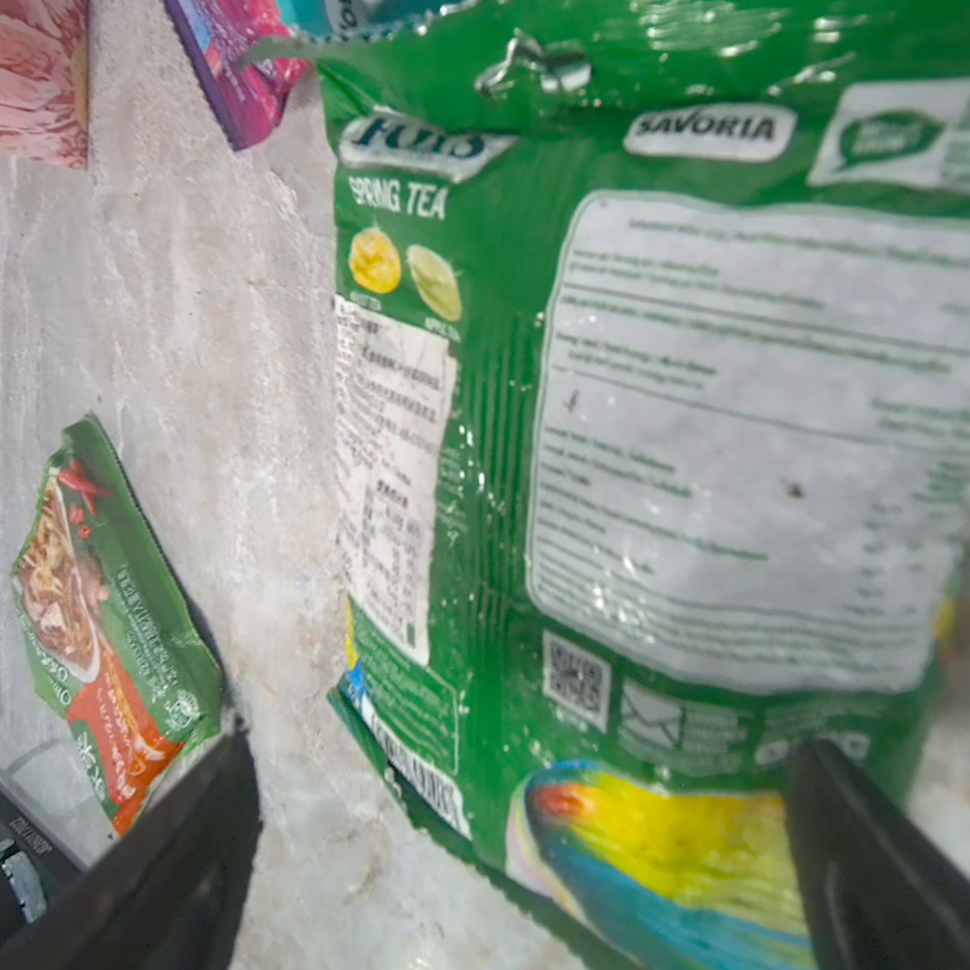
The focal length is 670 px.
Question: If the noodle-picture packet at (x=105, y=613) is to end up where the green packet at (x=706, y=416) is now, must it go left or right in the camera view?
Answer: right

Question: Is the green packet at (x=706, y=416)'s pixel column index in the image lower than the noodle-picture packet at (x=105, y=613)'s?
Answer: no

Question: Going from the top of the image toward the bottom, which do you get to later: the noodle-picture packet at (x=105, y=613) or the green packet at (x=706, y=416)?
Answer: the noodle-picture packet

Question: To stretch a string straight from the camera to one object, which needs the longer string, the noodle-picture packet at (x=105, y=613) or the green packet at (x=706, y=416)?
Answer: the noodle-picture packet

